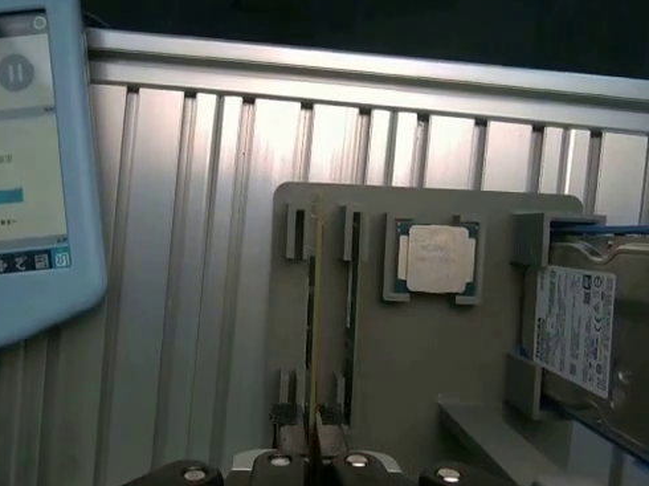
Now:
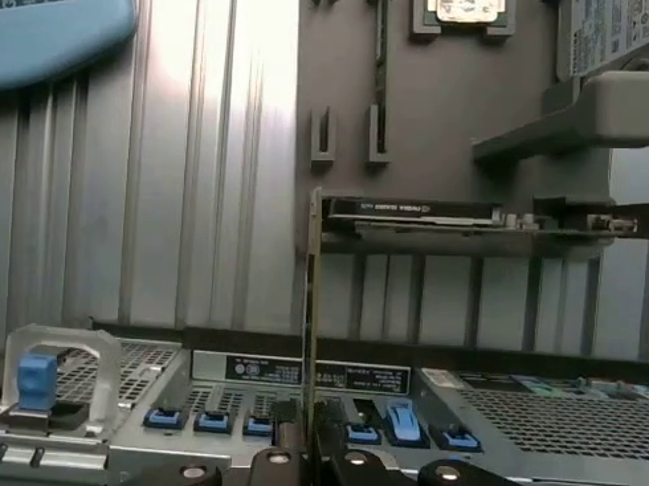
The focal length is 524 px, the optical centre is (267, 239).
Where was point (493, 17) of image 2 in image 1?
[461, 288]
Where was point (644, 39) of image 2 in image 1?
[597, 388]
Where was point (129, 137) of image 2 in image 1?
[100, 382]
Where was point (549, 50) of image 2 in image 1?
[515, 314]
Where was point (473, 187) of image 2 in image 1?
[437, 452]
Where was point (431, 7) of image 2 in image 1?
[401, 275]
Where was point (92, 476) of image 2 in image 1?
out of view
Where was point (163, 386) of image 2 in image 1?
out of view
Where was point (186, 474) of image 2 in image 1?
on the gripper
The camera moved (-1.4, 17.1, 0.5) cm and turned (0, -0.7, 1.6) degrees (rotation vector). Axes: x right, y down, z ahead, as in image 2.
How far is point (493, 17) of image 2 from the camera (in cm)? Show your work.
Same point in image 1: (461, 288)
Lens distortion: small
Without the rotation = (461, 288) rotated by (0, 0.7, -1.6) degrees = (470, 283)
Disparity in y = 283 - 17 = 266 px
Pixels from centre = 283 - 239 = 44 px
Depth = (focal length * move down - pixels from centre * move ahead) / disparity = (524 * 17.1 - 44 * 0.5) / 266 = (8960.4 - 22) / 266 = 8938.4 / 266 = 33.6 cm
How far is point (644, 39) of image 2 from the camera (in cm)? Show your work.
Same point in image 1: (597, 388)
Lens distortion: small
Without the rotation = (597, 388) rotated by (0, 0.7, -1.6) degrees = (610, 380)
Disparity in y = 380 - 39 = 341 px
Pixels from centre = 380 - 239 = 141 px
Depth = (focal length * move down - pixels from centre * move ahead) / disparity = (524 * 17.1 - 141 * 0.5) / 341 = (8960.4 - 70.5) / 341 = 8889.9 / 341 = 26.1 cm
